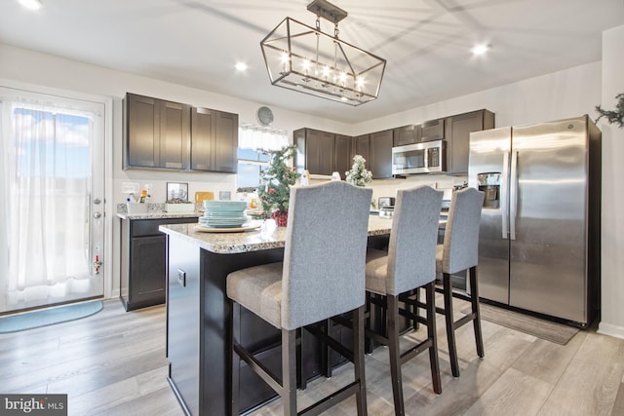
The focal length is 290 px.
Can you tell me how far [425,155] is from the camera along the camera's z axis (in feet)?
13.4

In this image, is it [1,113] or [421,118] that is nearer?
[1,113]

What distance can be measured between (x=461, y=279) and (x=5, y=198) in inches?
194

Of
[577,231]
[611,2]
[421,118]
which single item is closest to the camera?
[611,2]

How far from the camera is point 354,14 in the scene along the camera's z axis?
219 cm

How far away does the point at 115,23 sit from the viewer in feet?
7.77

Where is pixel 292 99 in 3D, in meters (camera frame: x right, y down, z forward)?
(-0.28, -1.59, 4.20)

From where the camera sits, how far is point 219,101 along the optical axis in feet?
13.1

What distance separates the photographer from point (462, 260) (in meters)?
1.96

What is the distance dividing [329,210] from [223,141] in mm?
3061

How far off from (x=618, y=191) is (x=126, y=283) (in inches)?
191

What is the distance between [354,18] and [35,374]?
3.33 meters

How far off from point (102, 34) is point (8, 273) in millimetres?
2437

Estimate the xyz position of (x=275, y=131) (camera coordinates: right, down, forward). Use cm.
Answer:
(-58, -122, 453)

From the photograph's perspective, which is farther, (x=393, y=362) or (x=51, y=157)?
(x=51, y=157)

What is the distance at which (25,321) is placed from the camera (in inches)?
102

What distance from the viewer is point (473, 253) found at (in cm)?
207

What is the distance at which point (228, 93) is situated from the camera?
3.96m

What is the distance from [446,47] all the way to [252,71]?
203cm

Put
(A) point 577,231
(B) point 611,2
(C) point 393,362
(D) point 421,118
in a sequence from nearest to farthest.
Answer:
(C) point 393,362 < (B) point 611,2 < (A) point 577,231 < (D) point 421,118

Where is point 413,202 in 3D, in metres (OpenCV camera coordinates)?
(0.53, -0.03, 1.48)

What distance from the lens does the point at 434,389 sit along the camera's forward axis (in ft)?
5.49

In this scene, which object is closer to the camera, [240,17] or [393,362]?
[393,362]
